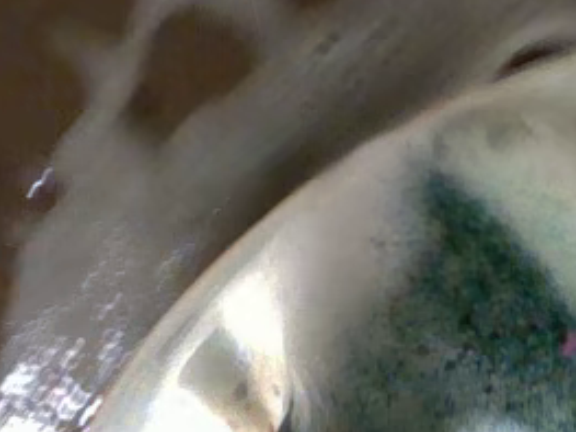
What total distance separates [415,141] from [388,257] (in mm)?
15

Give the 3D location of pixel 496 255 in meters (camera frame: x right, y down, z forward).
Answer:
(0.024, 0.005, 0.080)

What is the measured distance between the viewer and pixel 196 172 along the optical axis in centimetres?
9.6

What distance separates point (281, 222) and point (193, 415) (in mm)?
32

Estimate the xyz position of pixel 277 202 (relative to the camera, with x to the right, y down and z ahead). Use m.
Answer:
(-0.001, -0.002, 0.097)

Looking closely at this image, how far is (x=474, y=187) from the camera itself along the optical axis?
3.17 inches

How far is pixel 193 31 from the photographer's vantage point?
0.294 ft

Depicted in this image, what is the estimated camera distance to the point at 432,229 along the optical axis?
0.080 metres

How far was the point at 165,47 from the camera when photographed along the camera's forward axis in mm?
91

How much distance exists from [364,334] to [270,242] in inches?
0.90

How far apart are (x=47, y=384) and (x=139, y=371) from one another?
0.55 inches

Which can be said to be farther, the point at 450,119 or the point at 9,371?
the point at 9,371

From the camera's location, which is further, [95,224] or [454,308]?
[95,224]

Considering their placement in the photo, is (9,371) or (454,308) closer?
(454,308)

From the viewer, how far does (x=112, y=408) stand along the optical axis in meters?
0.111

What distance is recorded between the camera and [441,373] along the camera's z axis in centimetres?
8.0

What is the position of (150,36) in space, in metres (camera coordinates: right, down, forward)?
(-0.017, -0.023, 0.090)

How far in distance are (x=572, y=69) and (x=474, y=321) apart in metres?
0.034

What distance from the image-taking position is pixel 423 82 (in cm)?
8.9

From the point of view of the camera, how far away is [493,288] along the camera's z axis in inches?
3.15
